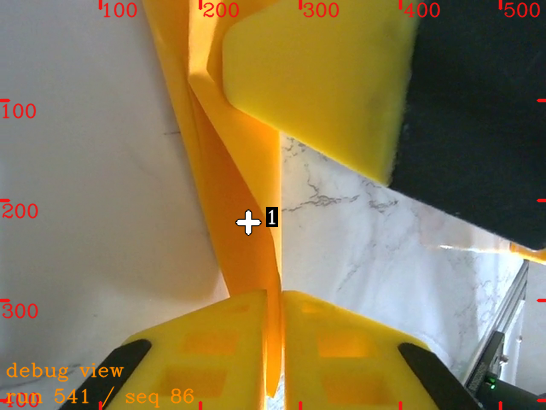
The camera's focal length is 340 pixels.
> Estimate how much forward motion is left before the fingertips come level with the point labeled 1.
0.006 m
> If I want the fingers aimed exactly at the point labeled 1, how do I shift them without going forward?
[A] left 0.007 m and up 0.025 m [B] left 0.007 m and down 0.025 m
[A]
